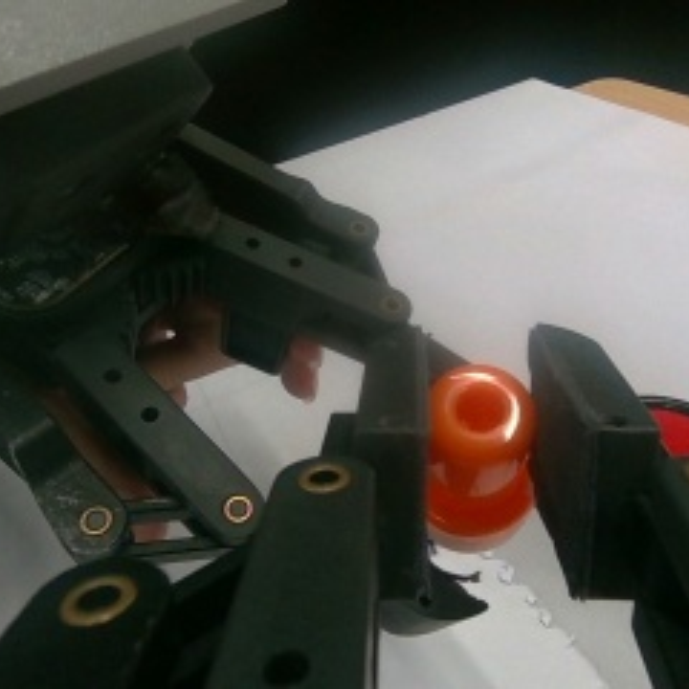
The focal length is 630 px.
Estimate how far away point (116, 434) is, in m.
0.11
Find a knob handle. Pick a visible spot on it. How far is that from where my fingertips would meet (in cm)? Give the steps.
Where the fingertips would meet: at (473, 380), depth ~ 11.2 cm
Knob handle: at (477, 417), depth ~ 9.6 cm
Forward = object depth - fingertip depth = 9.6 - 11.2 = -1.6 cm
Right of the fingertips ~ -0.1 cm
Down from the fingertips ~ 0.5 cm
Distance = sqrt(forward**2 + right**2 + down**2) = sqrt((-1.6)**2 + (-0.1)**2 + 0.5**2) = 1.7 cm
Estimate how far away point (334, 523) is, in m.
0.06
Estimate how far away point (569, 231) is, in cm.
37.1
